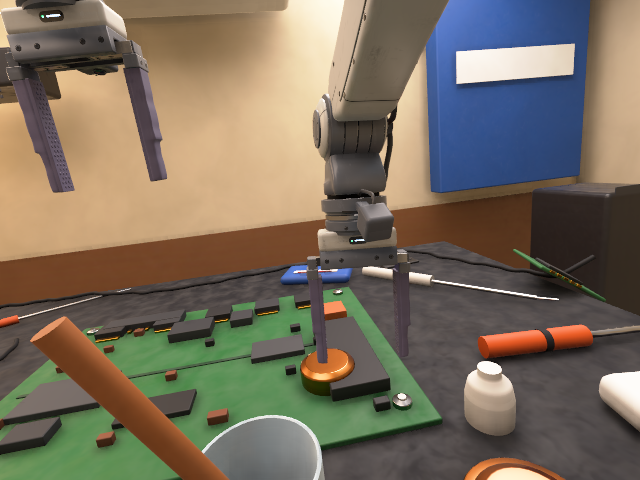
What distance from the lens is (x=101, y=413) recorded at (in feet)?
1.68

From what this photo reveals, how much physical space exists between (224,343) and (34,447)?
0.31 meters

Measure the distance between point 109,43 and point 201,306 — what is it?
76.4 cm

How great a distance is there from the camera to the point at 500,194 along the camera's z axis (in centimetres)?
201.2

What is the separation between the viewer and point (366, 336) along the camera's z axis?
0.65 m

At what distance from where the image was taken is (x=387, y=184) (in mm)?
1890

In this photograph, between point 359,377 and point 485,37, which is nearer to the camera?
point 359,377

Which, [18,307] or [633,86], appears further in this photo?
[633,86]

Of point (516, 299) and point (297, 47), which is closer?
point (516, 299)

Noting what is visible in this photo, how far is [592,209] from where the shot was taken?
50.60 inches

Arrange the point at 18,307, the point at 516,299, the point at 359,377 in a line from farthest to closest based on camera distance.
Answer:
the point at 18,307, the point at 516,299, the point at 359,377

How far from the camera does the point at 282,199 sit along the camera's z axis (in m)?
1.81

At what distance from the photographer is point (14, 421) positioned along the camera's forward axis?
50.9 cm

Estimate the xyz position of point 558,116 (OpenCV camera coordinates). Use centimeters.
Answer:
(131.9, -68.3, 180.8)

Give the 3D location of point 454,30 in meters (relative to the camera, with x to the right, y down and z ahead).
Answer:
(0.671, -1.046, 1.633)

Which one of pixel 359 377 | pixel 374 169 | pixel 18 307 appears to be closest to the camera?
pixel 374 169

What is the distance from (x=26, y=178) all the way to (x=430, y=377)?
201.3 cm

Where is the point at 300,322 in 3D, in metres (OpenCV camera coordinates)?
(-0.044, 0.188, 0.745)

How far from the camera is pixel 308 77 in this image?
5.615 ft

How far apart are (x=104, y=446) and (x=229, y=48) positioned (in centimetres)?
171.8

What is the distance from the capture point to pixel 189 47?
5.253 feet

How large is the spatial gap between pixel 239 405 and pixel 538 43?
2171mm

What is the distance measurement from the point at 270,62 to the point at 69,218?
1.30 metres
